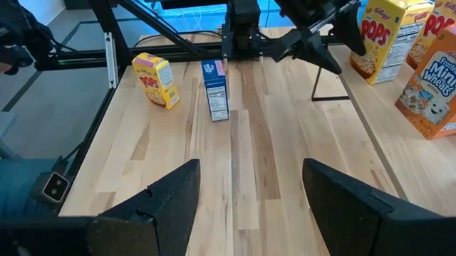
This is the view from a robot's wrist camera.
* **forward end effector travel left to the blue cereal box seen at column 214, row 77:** 14.5 in
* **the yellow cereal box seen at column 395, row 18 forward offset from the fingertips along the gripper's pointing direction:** 9.7 in
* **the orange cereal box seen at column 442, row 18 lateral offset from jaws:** right 11.8 in
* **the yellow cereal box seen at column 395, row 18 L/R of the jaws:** right
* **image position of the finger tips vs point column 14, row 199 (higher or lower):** higher
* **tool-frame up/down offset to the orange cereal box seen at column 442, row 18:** up 3.5 in
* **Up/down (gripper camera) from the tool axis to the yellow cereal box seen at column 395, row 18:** up
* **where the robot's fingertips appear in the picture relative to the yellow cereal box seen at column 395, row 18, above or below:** below
